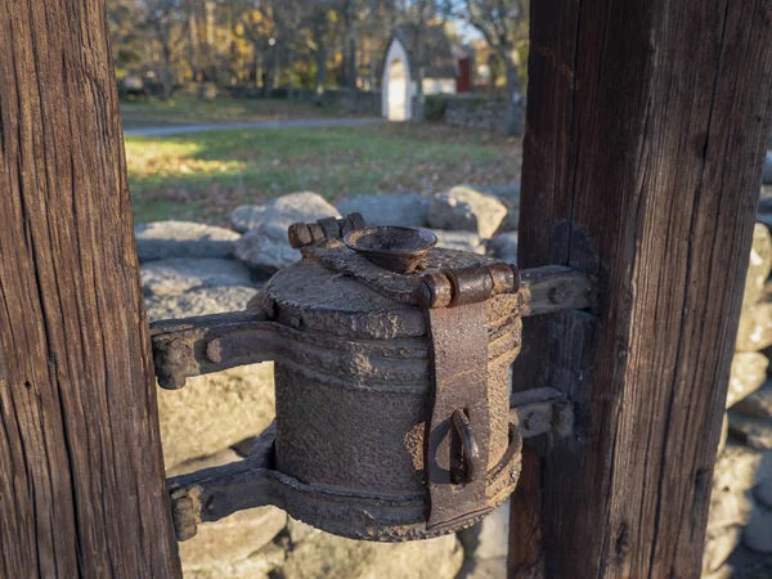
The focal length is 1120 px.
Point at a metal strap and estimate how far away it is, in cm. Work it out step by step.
Location: (453, 398)
Endpoints: (453, 526), (463, 305)
Span in the image = √((463 − 453)² + (526 − 305)²) = 221 px
Actual span ≈ 17.1 cm
Depth = focal length × actual span / span in the image = 1120 × 17.1 / 221 = 86.7 cm
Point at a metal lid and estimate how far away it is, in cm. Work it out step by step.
Location: (350, 301)
Endpoints: (268, 306), (492, 260)
Span in the image = √((492 − 268)² + (306 − 260)²) = 229 px
Actual span ≈ 17.9 cm
Depth = focal length × actual span / span in the image = 1120 × 17.9 / 229 = 87.5 cm
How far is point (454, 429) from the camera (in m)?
0.863
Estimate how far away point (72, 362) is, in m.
0.834
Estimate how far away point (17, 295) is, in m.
0.812
